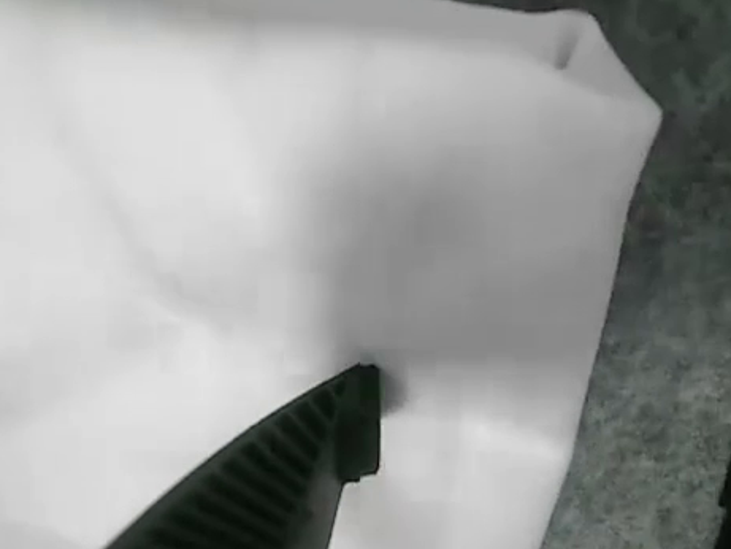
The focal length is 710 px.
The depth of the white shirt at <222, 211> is 0.130 meters.
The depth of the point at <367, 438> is 0.123 meters.
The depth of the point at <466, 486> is 0.143 meters.
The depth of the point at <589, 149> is 0.116 meters.
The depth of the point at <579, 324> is 0.128 meters.
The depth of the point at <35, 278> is 0.133 meters.
